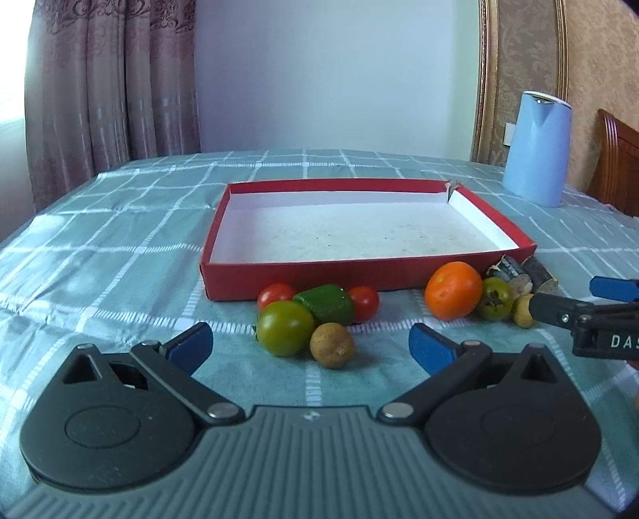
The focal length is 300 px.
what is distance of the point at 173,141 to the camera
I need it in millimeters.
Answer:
1168 mm.
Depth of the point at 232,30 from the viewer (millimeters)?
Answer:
I'd say 1005 mm.
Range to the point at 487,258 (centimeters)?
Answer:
It's roughly 22.8 cm from the lens.
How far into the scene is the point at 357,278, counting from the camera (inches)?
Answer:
About 8.6 in from the camera.
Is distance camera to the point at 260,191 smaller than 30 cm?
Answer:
nope
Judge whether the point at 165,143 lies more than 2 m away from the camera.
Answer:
nope
